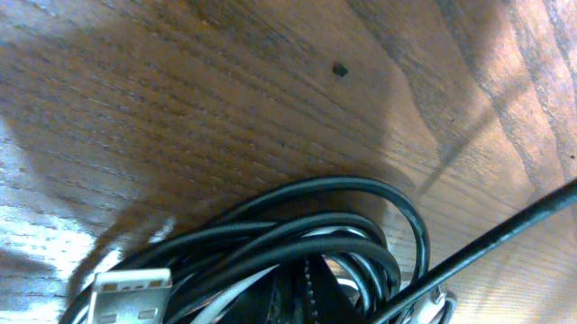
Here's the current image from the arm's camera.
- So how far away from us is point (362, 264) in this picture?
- 9.0cm
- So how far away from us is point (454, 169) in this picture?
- 10.4cm
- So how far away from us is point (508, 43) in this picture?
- 8.1cm
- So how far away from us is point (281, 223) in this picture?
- 7.4cm
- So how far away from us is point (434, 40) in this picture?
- 7.1cm
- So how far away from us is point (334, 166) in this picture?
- 8.3cm
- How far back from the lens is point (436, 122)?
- 8.8cm
